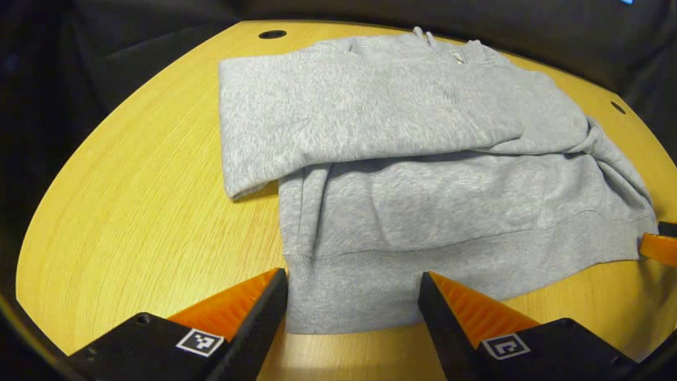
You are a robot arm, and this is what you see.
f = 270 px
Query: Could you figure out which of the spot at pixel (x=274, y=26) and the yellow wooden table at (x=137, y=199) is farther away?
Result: The spot at pixel (x=274, y=26)
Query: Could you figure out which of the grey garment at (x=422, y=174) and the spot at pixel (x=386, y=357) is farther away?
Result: The grey garment at (x=422, y=174)
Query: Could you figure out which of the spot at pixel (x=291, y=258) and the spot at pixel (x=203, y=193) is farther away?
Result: The spot at pixel (x=203, y=193)
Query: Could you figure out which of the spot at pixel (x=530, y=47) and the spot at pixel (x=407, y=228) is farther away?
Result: The spot at pixel (x=530, y=47)
